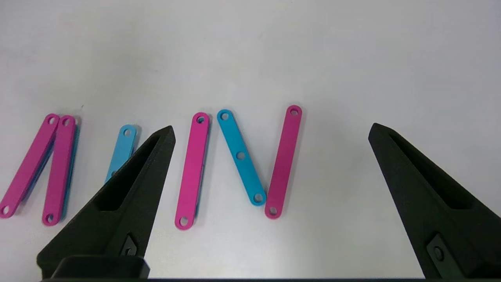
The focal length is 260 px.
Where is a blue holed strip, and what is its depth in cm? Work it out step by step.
Location: (253, 185)
Edges: (222, 109), (260, 204)
Size in the image = √((260 − 222)² + (204 − 109)²) = 102 px
Real size ≈ 11.7 cm
Depth = focal length × real size ÷ size in the image = 260 × 11.7 ÷ 102 = 29.8 cm
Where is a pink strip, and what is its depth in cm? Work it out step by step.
Location: (274, 206)
Edges: (271, 218), (295, 105)
Size in the image = √((295 − 271)² + (218 − 105)²) = 116 px
Real size ≈ 12.7 cm
Depth = focal length × real size ÷ size in the image = 260 × 12.7 ÷ 116 = 28.5 cm
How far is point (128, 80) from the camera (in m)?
0.327
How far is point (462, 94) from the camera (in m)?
0.284
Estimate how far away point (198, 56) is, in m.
0.326
